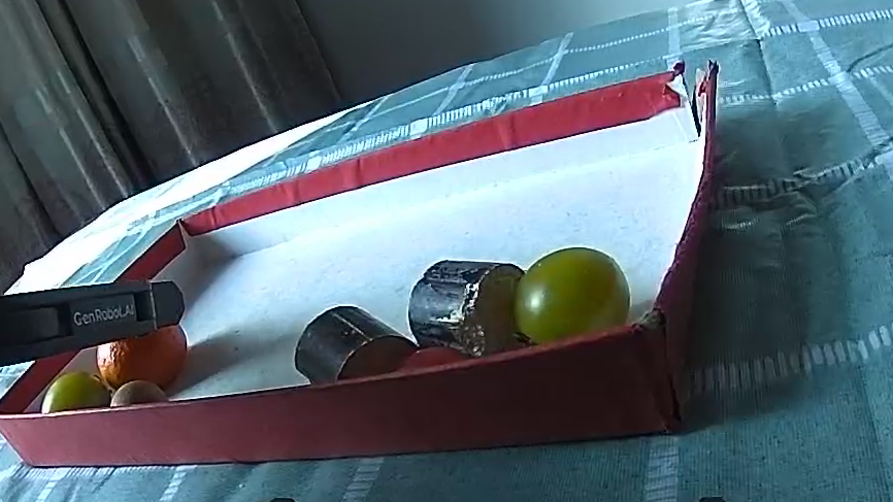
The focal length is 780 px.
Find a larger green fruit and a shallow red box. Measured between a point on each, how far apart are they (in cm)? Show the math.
Larger green fruit: at (571, 289), depth ~ 21.8 cm
Shallow red box: at (612, 168), depth ~ 34.0 cm
Offset across the image ~ 6.8 cm
Depth offset = 34.0 - 21.8 = 12.2 cm
Distance = sqrt(offset across the image**2 + depth offset**2) = sqrt(6.8**2 + 12.2**2) = 14.0 cm
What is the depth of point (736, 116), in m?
0.348
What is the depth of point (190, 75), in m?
1.176
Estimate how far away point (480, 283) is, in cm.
22.8
